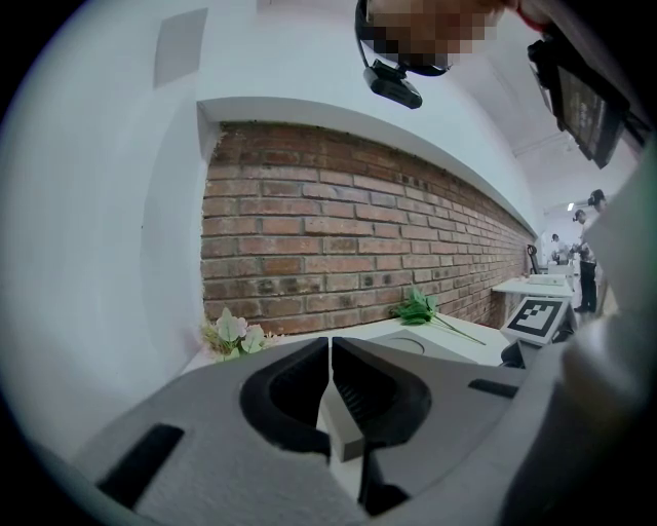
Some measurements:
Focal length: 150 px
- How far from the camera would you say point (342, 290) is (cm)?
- approx. 48.3 cm
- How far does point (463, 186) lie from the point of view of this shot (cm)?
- approx. 74.8 cm
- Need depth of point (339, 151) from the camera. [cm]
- approx. 49.5 cm
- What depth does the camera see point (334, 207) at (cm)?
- approx. 48.3 cm
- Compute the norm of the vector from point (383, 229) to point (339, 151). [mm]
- approx. 331 mm
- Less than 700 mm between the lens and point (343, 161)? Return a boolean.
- true
